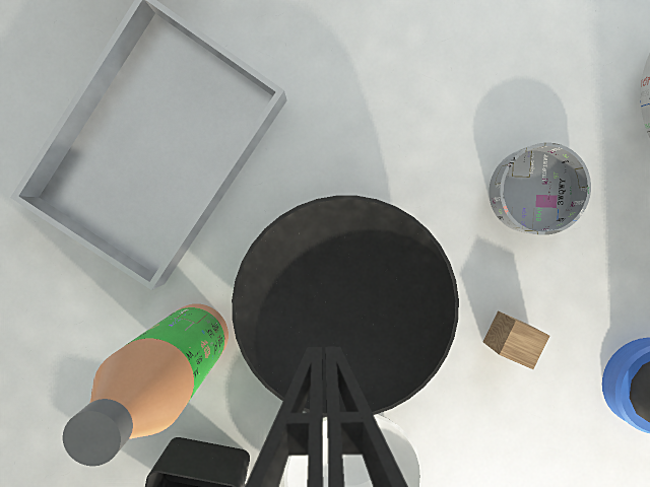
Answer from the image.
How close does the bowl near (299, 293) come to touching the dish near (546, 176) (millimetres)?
About 81 millimetres
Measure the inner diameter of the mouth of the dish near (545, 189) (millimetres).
About 76 millimetres
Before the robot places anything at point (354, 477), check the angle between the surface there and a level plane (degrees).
About 1 deg
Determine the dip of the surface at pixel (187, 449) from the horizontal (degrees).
About 90 deg
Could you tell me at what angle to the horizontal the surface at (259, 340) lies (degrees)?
About 64 deg
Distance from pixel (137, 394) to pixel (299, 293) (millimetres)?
About 168 millimetres
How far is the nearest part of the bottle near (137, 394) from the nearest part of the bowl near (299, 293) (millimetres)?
About 24 millimetres
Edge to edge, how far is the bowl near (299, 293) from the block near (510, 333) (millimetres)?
About 62 millimetres
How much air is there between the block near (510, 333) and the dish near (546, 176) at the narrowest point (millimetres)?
About 79 millimetres
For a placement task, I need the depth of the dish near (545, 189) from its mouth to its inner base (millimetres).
About 21 millimetres
